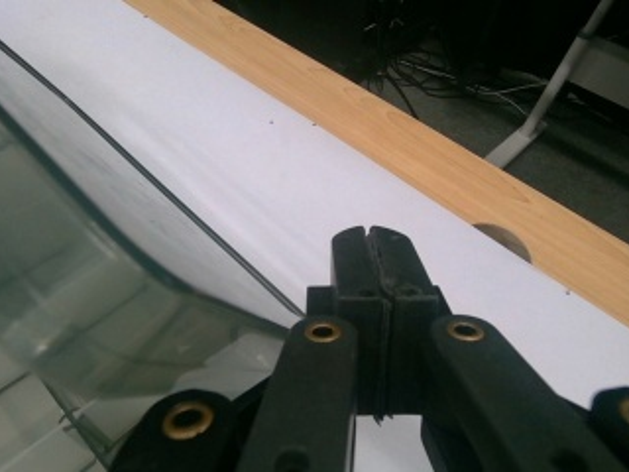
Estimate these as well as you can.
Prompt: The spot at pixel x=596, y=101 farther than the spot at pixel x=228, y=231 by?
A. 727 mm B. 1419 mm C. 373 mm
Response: B

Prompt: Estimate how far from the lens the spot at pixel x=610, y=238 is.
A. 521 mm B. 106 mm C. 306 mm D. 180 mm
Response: C

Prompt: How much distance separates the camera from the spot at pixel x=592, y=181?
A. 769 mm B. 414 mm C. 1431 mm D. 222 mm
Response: C

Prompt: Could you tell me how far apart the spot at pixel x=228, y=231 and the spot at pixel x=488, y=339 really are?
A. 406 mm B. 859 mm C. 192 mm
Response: C

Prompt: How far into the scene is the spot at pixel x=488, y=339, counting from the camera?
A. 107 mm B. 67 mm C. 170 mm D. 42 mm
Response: B

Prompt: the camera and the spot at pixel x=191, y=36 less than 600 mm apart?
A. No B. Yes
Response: B

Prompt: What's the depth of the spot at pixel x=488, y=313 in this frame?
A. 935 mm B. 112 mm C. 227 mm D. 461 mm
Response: C

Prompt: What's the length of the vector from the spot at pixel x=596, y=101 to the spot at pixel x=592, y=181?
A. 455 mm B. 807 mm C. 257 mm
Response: A

